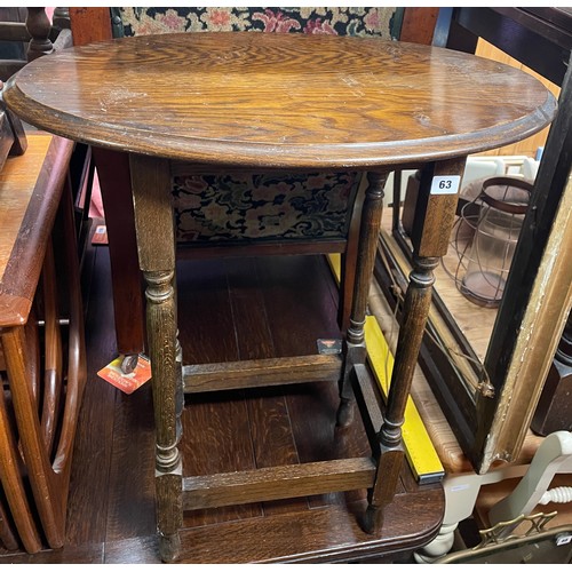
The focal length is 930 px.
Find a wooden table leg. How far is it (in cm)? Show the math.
Pixel: (160, 336)
Opposite edges: (150, 158), (171, 559)
Size in pixels = √((171 - 150)² + (559 - 158)²) = 402 px
Physical size ≈ 50.0 cm
Depth = focal length × physical size / size in pixels = 930 × 50.0 / 402 = 115.7 cm
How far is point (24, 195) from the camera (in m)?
1.331
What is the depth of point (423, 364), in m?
1.656
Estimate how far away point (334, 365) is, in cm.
150.8
